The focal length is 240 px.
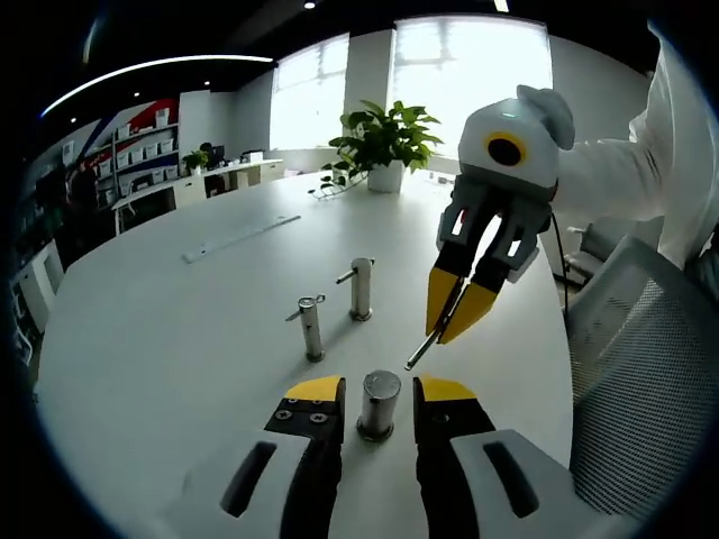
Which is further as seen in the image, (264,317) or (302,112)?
(302,112)

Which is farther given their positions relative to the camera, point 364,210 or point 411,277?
point 364,210

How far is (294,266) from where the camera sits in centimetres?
34.3

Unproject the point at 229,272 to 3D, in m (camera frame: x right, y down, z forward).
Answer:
(-0.220, -0.003, 0.316)

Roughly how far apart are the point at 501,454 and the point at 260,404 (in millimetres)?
174

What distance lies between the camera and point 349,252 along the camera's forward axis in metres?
0.394

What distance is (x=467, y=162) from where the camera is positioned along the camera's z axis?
5.95 inches

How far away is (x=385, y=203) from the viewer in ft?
2.264

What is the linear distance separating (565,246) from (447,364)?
2398mm

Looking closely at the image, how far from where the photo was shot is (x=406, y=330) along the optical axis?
24.3cm

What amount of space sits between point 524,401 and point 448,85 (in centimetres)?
271.1

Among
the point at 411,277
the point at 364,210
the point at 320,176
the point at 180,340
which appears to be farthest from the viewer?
the point at 320,176

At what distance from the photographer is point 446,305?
154mm

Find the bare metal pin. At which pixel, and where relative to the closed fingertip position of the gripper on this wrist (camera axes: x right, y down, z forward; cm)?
(380, 402), offset (0.0, 0.8, -0.4)

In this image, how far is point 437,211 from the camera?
2.197 ft

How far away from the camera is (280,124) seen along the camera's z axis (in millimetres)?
3221

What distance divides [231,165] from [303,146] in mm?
1135

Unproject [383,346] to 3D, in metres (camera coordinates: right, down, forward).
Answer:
(0.009, 0.069, 0.223)
